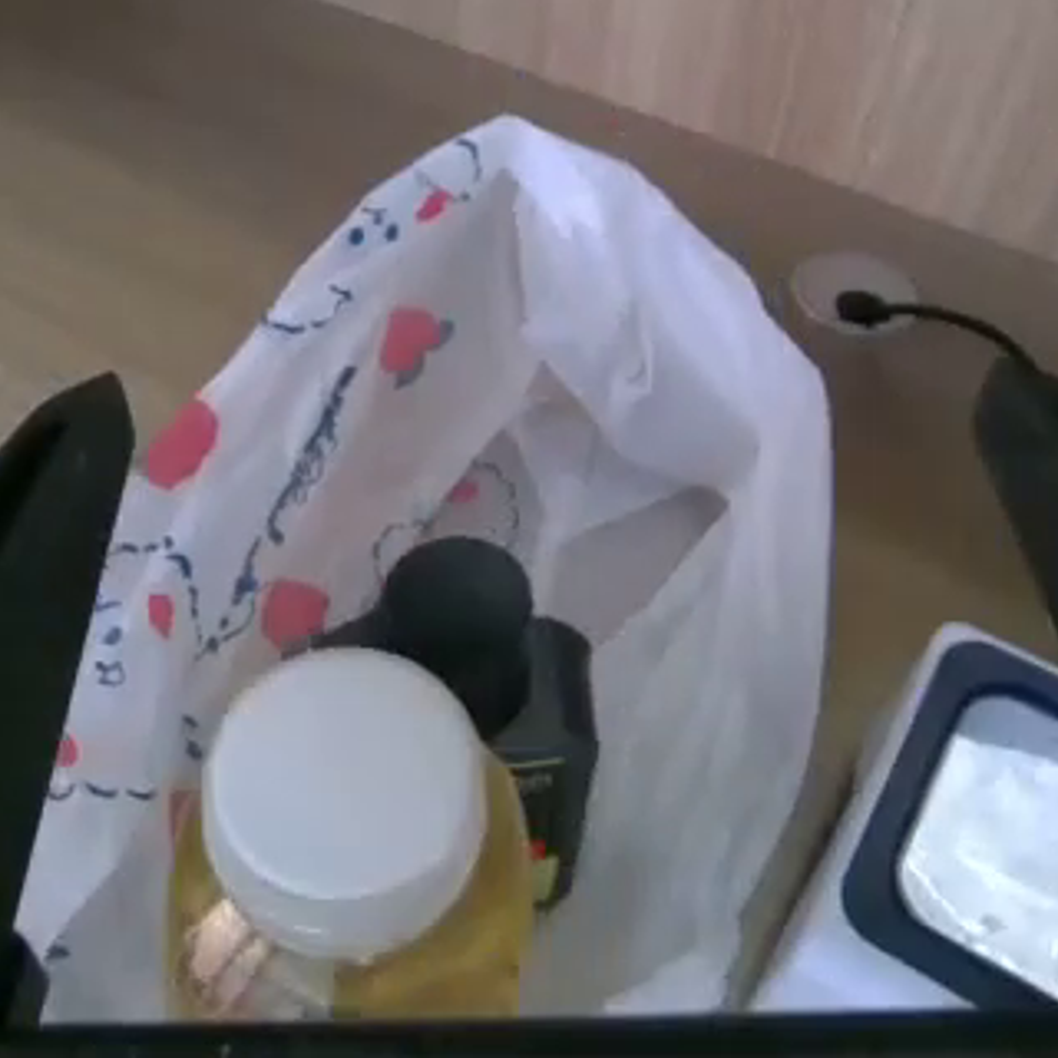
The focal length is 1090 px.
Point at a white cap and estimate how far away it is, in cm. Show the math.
Location: (345, 795)
Edge pixels: (343, 649), (343, 960)
Apparent size = 960 - 649 = 311 px
Physical size ≈ 4.0 cm
Distance from the camera = focal length · physical size / apparent size = 1090 · 4.0 / 311 = 14.0 cm
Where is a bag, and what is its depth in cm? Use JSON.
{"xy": [514, 378], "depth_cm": 41.6}
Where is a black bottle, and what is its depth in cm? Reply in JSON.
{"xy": [454, 623], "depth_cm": 21.6}
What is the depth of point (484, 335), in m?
0.399
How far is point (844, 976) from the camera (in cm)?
24.9
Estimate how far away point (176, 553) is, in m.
0.267
